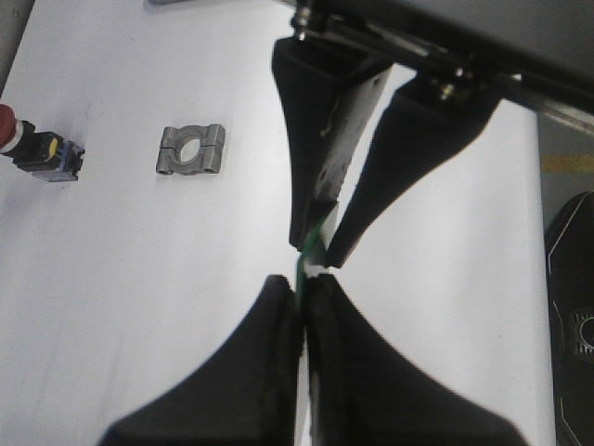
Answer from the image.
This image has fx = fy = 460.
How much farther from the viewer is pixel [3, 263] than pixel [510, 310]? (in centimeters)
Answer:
13.2 cm
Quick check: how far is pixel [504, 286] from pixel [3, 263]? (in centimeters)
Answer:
38.9 cm
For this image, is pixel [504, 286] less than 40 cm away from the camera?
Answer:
Yes
